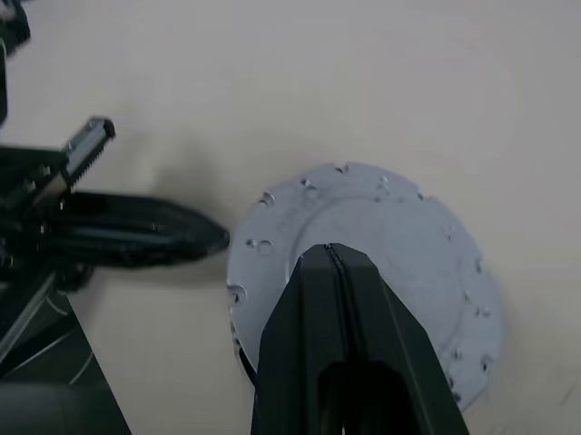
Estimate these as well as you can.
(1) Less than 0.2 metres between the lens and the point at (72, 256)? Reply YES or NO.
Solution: YES
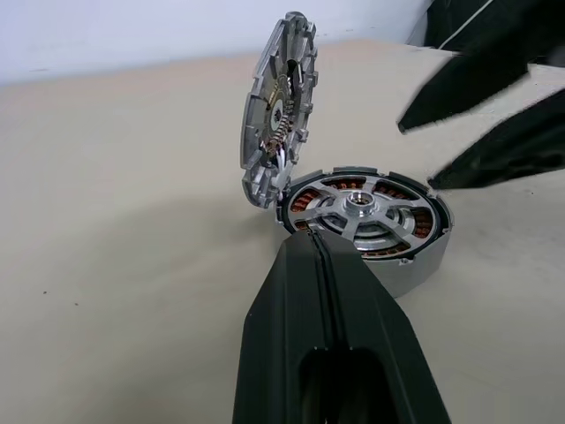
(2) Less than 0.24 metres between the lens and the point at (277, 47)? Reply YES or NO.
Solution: YES
